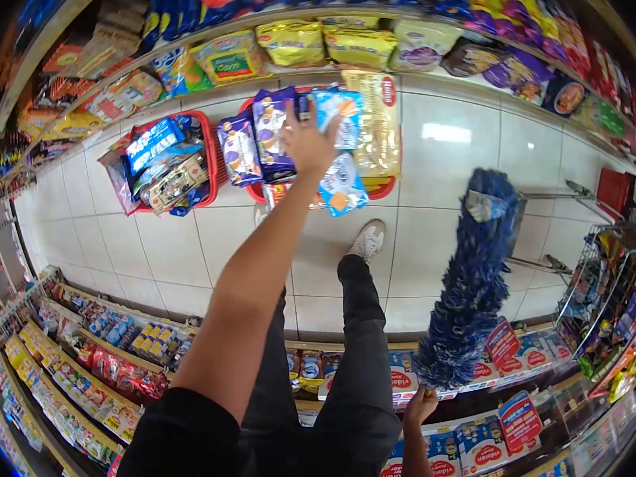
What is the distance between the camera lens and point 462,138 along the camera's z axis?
0.687 m

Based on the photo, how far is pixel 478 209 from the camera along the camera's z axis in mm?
304

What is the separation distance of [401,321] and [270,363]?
788 millimetres

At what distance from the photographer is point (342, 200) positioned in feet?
1.577

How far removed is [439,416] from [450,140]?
1377mm

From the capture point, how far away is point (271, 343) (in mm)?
446

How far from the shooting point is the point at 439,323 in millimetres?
380

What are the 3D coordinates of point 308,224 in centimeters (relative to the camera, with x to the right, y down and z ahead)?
(-3.4, -5.1, 90.3)

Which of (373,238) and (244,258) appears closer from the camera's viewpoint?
(244,258)

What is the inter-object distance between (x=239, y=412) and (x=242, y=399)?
0.012m

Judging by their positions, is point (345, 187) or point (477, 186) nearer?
point (477, 186)

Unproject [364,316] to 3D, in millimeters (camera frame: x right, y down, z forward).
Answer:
(119, 200, 600)

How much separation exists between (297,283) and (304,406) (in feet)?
1.676

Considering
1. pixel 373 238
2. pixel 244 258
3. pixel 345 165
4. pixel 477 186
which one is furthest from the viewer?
pixel 373 238

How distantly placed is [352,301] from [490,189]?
489 mm

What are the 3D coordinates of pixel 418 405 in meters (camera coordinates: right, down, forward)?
(0.218, 0.359, 0.406)

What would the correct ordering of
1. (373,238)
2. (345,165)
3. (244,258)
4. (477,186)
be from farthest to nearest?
(373,238), (345,165), (477,186), (244,258)

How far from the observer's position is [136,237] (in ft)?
3.454

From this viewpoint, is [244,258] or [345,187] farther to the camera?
[345,187]

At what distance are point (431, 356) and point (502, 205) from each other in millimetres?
286

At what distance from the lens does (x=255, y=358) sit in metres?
0.208

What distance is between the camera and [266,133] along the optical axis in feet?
1.540

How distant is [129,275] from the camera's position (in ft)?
3.692
